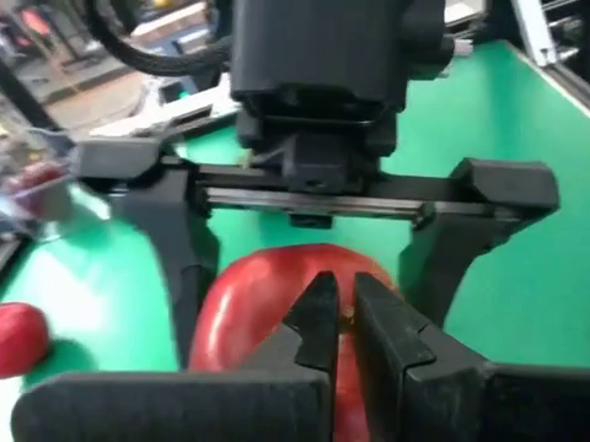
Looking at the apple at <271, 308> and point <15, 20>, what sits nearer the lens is the apple at <271, 308>.
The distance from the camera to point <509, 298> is 27.7 cm.
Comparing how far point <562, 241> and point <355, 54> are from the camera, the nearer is point <355, 54>.
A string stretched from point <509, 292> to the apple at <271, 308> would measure 22.5 cm.
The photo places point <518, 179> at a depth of 13.8 cm.
